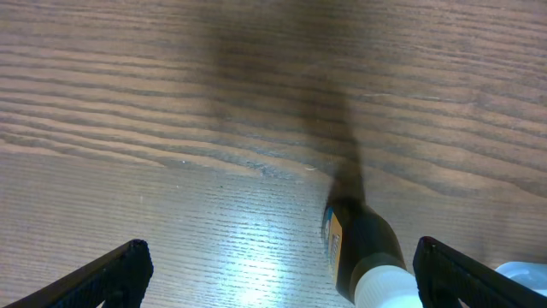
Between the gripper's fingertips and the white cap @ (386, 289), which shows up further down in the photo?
the white cap @ (386, 289)
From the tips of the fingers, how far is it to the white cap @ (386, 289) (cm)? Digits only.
4.9
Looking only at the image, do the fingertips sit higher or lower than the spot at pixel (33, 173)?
lower
